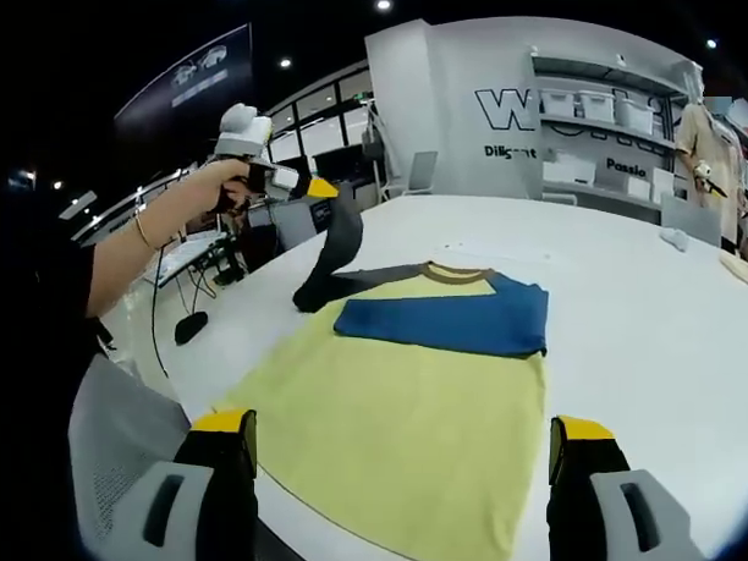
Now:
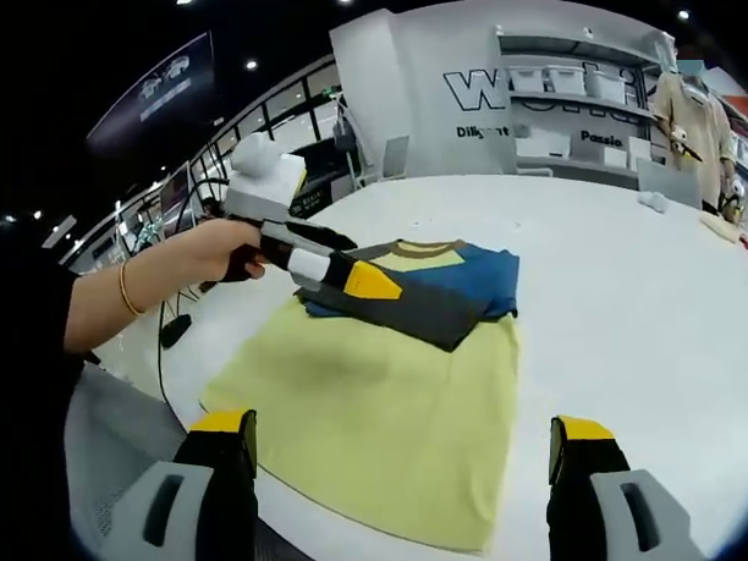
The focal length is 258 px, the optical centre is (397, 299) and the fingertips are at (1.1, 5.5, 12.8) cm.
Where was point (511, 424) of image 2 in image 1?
[533, 463]
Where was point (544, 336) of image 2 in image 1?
[570, 372]
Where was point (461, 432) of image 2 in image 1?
[485, 465]
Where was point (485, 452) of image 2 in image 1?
[507, 489]
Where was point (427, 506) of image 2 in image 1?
[448, 534]
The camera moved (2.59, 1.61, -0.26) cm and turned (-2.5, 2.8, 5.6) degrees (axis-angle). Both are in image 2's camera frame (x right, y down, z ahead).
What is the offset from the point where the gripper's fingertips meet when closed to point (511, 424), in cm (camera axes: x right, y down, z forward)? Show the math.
In image 1: (533, 463)
Lens distortion: too large to triangulate
Depth by eye ≈ 18.1 cm
Right of the camera ≈ 9.5 cm
Down from the camera ≈ 10.4 cm
From the fingertips = (right, down, depth) − fingertips = (9.5, 10.4, 18.1) − (1.1, 5.5, 12.8) = (8.4, 4.9, 5.3) cm
Between the fingers? no
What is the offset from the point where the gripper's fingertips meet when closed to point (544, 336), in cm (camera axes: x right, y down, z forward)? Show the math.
In image 1: (570, 372)
Lens distortion: too large to triangulate
Depth by eye ≈ 24.6 cm
Right of the camera ≈ 16.0 cm
Down from the camera ≈ 4.0 cm
From the fingertips = (right, down, depth) − fingertips = (16.0, 4.0, 24.6) − (1.1, 5.5, 12.8) = (14.9, -1.5, 11.8) cm
Between the fingers? no
